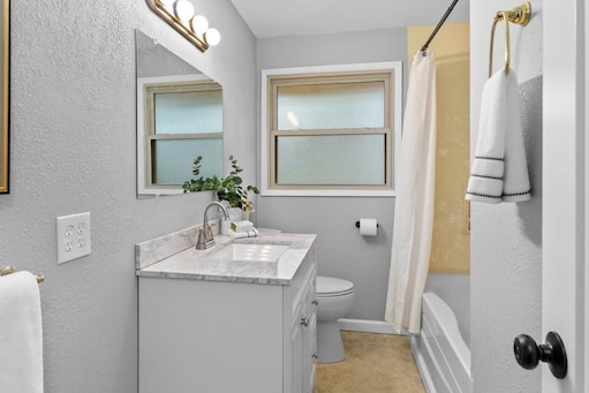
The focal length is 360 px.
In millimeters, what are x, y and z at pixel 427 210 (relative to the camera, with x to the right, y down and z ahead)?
(895, 90, 2537)

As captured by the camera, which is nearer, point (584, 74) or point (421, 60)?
point (584, 74)

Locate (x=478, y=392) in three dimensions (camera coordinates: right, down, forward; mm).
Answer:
(525, 559, 1097)

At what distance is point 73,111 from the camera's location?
1014mm

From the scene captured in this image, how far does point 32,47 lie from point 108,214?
0.54m

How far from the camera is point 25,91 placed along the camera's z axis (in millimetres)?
854

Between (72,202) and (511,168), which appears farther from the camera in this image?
(72,202)

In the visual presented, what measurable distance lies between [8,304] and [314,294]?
148cm

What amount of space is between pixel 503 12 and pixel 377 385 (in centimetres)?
206

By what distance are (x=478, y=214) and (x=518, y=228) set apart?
228 millimetres

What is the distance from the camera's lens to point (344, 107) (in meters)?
3.05

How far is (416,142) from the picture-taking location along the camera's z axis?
2.57 metres

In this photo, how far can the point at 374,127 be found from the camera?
3.00 metres

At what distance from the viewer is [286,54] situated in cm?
299

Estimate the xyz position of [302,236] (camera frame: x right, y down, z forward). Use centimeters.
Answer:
(4, 23, 213)

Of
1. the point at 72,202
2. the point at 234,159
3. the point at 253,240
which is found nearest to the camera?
the point at 72,202

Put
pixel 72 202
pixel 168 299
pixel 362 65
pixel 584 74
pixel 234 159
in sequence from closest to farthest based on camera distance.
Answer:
1. pixel 584 74
2. pixel 72 202
3. pixel 168 299
4. pixel 234 159
5. pixel 362 65

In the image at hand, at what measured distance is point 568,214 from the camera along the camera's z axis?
1.83 ft

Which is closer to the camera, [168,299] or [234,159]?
[168,299]

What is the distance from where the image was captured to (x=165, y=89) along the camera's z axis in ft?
5.00

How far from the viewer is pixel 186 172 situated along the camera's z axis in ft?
5.77

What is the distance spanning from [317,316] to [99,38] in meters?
1.91

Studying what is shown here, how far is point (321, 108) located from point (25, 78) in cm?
243
